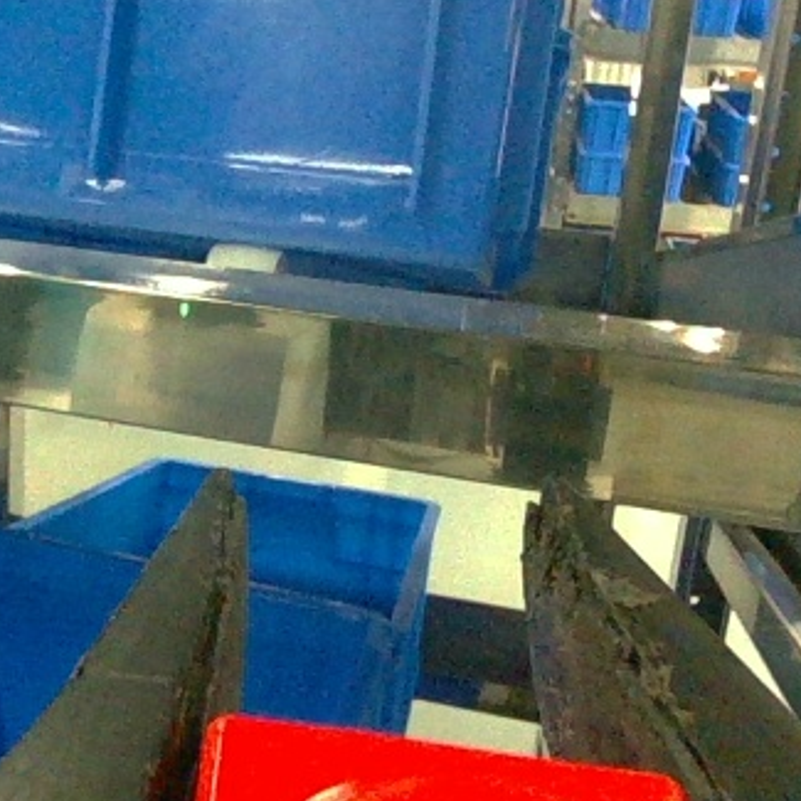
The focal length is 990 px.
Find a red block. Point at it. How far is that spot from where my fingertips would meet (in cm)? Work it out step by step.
Where the fingertips would meet: at (378, 511), depth ≈ 10.1 cm
Red block: at (437, 789), depth ≈ 5.9 cm
Forward = object depth − fingertip depth = 5.9 − 10.1 = -4.2 cm
Right of the fingertips ≈ 0.0 cm
Down from the fingertips ≈ 0.7 cm
Total distance = √(forward² + right² + down²) = √((-4.2)² + 0.0² + 0.7²) = 4.3 cm
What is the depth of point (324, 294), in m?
0.27
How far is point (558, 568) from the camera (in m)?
0.09
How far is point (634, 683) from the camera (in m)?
0.07
